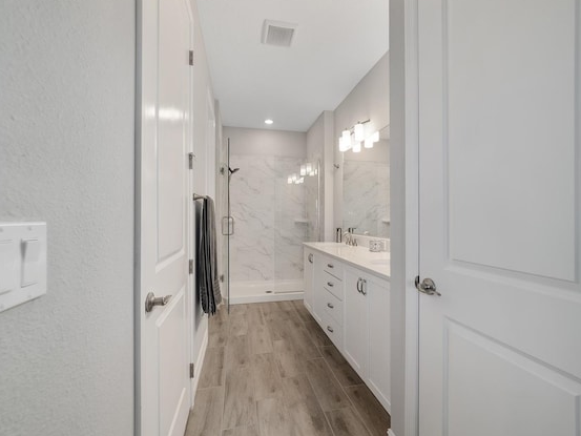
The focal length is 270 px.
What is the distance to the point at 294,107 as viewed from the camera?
3522mm

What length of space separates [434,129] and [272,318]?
2.68 meters

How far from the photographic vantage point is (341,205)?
3361 mm

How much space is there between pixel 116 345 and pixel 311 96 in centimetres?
312

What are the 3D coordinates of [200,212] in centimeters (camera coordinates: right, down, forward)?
(-67, -4, 203)

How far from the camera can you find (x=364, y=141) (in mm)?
2787

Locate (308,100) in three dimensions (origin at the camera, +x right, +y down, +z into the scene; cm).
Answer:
(23, -145, 330)

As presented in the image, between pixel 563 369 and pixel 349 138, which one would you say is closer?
pixel 563 369

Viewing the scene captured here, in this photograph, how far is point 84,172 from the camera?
0.58m

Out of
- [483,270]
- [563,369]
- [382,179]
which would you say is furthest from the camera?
[382,179]

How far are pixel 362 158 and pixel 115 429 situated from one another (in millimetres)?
2726

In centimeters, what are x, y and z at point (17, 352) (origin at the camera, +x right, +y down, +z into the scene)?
(-39, 19, 40)

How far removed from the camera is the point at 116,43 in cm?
72

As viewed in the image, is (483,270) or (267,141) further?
(267,141)

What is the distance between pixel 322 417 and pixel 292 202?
318 centimetres

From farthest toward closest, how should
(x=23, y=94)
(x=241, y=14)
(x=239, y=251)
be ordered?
(x=239, y=251), (x=241, y=14), (x=23, y=94)

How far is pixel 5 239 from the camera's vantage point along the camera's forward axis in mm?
371

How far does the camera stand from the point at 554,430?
694mm

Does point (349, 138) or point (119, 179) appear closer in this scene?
point (119, 179)

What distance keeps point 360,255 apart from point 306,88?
1960 mm

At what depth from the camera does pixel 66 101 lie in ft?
1.70

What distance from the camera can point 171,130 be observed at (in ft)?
4.03

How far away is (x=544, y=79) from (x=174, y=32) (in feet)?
4.73
